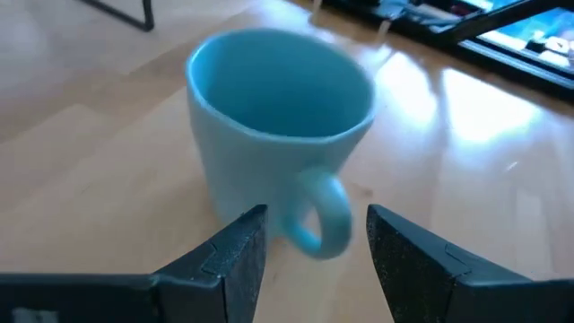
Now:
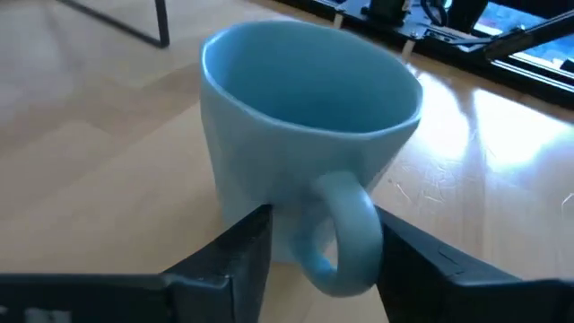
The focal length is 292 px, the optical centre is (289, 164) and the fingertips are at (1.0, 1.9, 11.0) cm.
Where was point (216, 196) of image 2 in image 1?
[206, 183]
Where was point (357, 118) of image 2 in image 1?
[323, 117]
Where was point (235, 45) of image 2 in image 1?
[218, 55]
